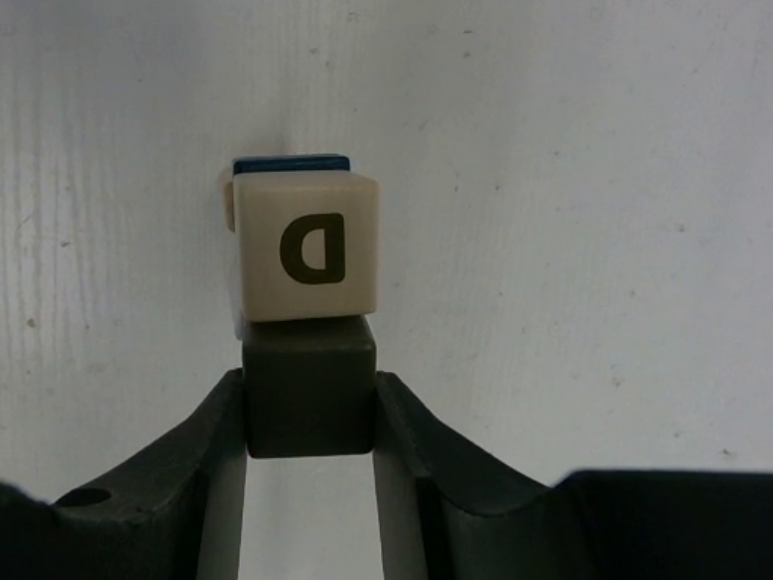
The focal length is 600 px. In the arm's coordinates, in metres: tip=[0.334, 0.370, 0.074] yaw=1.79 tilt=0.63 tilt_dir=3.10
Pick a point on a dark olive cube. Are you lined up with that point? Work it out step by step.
Dark olive cube: at (306, 368)
Spot straight below the gripper: (315, 369)
Error right in the picture ≈ -0.005 m
Error up in the picture ≈ 0.008 m
Picture right, in the arm's axes = (cos(yaw), sin(yaw)) = (cos(1.79), sin(1.79)) = (-0.217, 0.976)
Picture up, in the arm's axes = (-sin(yaw), cos(yaw)) = (-0.976, -0.217)
Move = error right · picture right + error up · picture up = -0.005 · (-0.217, 0.976) + 0.008 · (-0.976, -0.217) = (-0.007, -0.007) m
Goal = tip + move = (0.334, 0.370) + (-0.007, -0.007) = (0.327, 0.363) m
Length of the move = √((-0.007)² + (-0.007)²) = 0.010 m
Lined up (within 0.02 m)? 0.010 < 0.02, so yes
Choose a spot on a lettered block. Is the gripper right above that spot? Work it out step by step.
Lettered block: at (306, 225)
Spot straight below the gripper: (315, 369)
Error right in the picture ≈ -0.004 m
Error up in the picture ≈ 0.039 m
Picture right, in the arm's axes = (cos(yaw), sin(yaw)) = (cos(1.79), sin(1.79)) = (-0.217, 0.976)
Picture up, in the arm's axes = (-sin(yaw), cos(yaw)) = (-0.976, -0.217)
Move = error right · picture right + error up · picture up = -0.004 · (-0.217, 0.976) + 0.039 · (-0.976, -0.217) = (-0.037, -0.012) m
Goal = tip + move = (0.334, 0.370) + (-0.037, -0.012) = (0.297, 0.358) m
Length of the move = √((-0.037)² + (-0.012)²) = 0.039 m
Lined up (within 0.02 m)? 0.039 ≥ 0.02, so no
